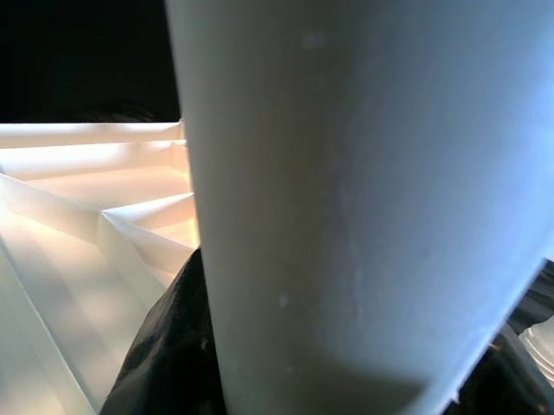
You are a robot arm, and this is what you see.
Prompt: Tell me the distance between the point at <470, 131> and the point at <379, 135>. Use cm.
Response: 1.2 cm

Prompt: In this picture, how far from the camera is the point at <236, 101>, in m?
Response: 0.052 m

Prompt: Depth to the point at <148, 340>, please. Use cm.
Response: 5.9 cm

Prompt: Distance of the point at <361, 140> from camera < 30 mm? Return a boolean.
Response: false

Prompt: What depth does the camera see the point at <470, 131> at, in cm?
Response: 4.5 cm

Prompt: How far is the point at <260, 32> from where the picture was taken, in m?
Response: 0.047 m

